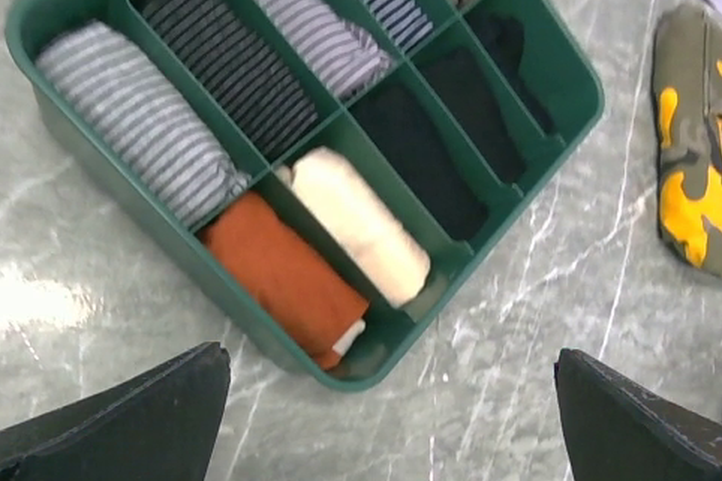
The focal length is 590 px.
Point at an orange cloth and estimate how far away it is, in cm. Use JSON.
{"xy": [274, 264], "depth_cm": 30.5}
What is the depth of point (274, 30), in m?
0.32
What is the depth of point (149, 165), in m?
0.28
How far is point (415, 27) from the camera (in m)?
0.38
